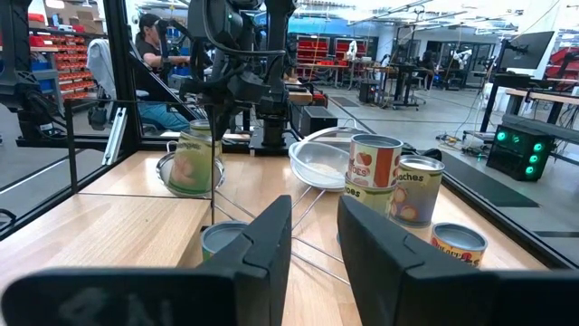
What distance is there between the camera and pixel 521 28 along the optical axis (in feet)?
14.003

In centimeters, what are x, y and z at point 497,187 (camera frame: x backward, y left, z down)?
(-302.6, -216.8, 25.7)

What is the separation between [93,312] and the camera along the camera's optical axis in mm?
34

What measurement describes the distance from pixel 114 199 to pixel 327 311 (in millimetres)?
322

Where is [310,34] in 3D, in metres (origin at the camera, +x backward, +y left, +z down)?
(-4.886, -0.363, -2.143)

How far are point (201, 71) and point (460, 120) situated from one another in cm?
526.4

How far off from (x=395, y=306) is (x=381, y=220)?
0.026 meters

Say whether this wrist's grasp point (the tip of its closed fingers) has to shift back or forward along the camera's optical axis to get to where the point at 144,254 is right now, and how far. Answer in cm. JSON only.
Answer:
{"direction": "forward", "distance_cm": 19.4}

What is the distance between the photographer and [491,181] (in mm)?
3174

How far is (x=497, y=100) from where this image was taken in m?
4.434

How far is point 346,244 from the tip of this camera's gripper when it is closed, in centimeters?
1.9

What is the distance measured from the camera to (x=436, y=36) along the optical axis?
494.5cm

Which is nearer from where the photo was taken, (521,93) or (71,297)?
(71,297)

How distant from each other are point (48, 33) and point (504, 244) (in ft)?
18.036

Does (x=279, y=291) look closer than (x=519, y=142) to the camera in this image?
Yes

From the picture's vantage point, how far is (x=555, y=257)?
38.4cm

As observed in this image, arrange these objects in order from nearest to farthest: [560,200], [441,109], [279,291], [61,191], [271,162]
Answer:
1. [279,291]
2. [61,191]
3. [271,162]
4. [560,200]
5. [441,109]

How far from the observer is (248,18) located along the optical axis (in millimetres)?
466

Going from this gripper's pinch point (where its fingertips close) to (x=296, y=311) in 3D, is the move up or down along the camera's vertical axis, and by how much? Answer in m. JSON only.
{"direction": "down", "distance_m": 0.132}

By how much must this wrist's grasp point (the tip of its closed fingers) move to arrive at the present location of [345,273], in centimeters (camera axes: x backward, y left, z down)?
(-24.4, -5.7, 11.5)

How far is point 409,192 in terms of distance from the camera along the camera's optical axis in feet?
1.484

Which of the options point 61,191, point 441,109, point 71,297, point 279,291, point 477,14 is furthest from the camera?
point 441,109

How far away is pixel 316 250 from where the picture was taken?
15.56 inches

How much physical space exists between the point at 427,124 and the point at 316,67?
6.724 ft

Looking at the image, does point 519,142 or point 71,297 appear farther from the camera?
point 519,142

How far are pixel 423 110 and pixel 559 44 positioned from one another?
1.965 m

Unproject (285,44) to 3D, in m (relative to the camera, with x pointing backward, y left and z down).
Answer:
(-0.683, 0.008, -0.276)
